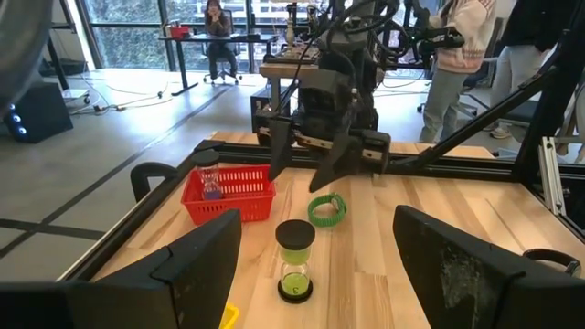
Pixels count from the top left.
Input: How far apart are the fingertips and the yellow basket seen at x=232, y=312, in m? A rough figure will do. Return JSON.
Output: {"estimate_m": 0.24}
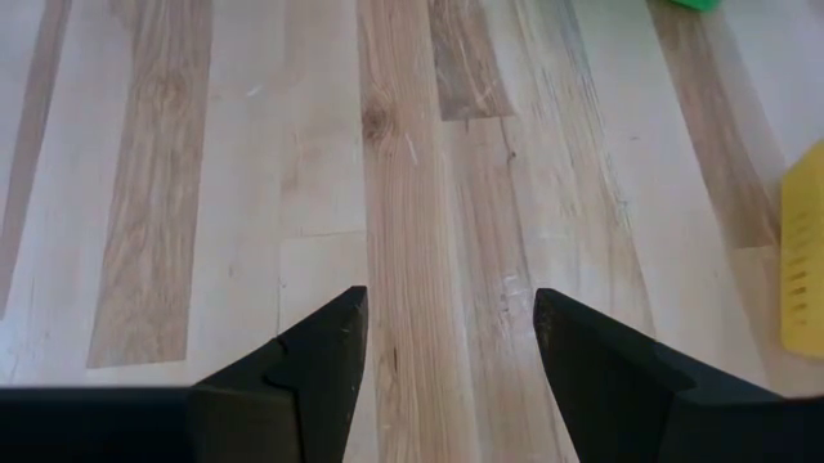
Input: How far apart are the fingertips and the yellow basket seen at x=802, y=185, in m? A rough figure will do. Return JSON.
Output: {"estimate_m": 0.19}
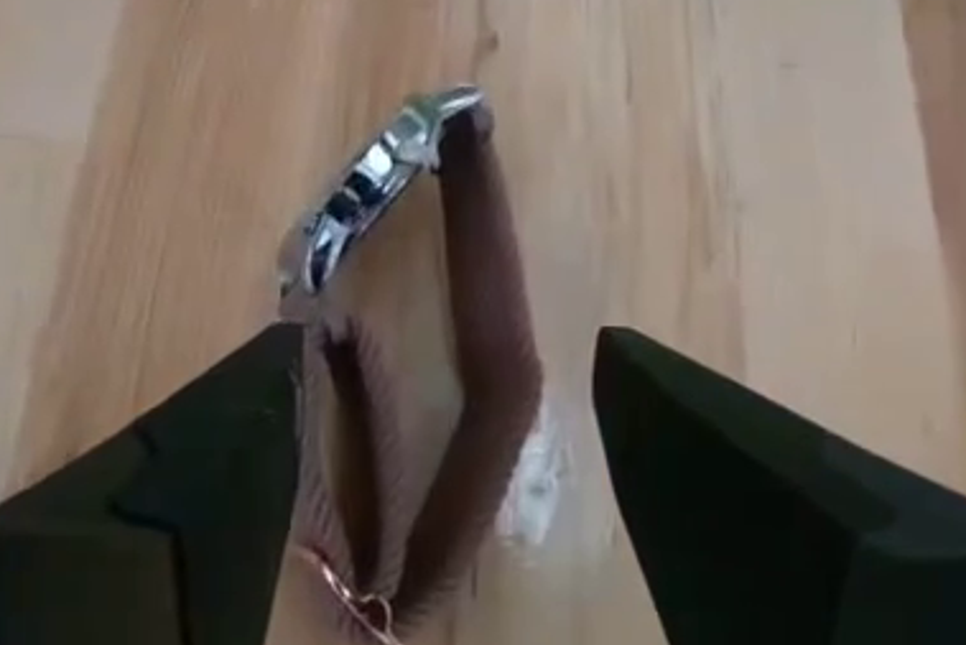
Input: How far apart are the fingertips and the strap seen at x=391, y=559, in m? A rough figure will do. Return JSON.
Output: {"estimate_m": 0.05}
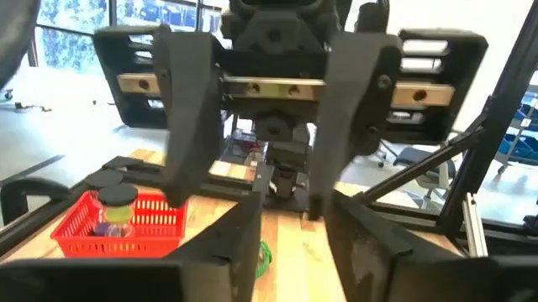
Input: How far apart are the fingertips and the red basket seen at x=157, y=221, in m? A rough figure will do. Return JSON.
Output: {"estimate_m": 0.40}
